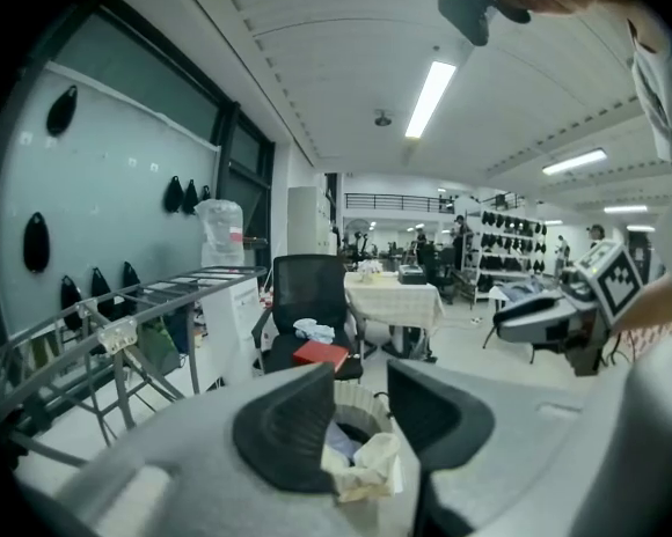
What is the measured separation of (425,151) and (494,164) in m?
1.514

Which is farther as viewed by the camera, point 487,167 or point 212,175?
point 487,167

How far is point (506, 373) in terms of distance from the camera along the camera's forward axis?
3.017 ft

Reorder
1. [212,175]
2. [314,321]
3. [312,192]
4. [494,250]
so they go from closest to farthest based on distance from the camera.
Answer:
[314,321]
[212,175]
[312,192]
[494,250]

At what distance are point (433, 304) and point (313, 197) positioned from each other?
6.182 ft

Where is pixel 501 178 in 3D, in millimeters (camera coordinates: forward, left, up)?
(2553, -3462, 2002)

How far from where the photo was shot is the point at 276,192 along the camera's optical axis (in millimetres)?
2250

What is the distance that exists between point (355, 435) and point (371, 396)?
0.293m

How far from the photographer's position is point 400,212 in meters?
4.036

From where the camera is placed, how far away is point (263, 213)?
7.372 ft

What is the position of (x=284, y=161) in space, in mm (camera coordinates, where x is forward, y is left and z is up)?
(2208, 738, 1483)

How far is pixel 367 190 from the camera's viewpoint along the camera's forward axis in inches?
165.31

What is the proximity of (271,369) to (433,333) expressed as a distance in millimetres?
1798

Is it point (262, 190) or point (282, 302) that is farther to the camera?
point (262, 190)

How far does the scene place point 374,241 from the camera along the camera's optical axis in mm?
4206

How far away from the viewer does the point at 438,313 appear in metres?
1.096

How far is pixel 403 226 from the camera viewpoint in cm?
407.5

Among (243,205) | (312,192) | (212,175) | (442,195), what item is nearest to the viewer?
(212,175)

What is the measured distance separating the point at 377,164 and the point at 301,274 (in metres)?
2.997

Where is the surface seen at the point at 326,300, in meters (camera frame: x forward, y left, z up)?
(1.123, 0.065, -0.206)

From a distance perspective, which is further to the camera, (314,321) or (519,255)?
(519,255)

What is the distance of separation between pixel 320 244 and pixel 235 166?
1392mm

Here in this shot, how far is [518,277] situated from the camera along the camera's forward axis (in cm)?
238.3
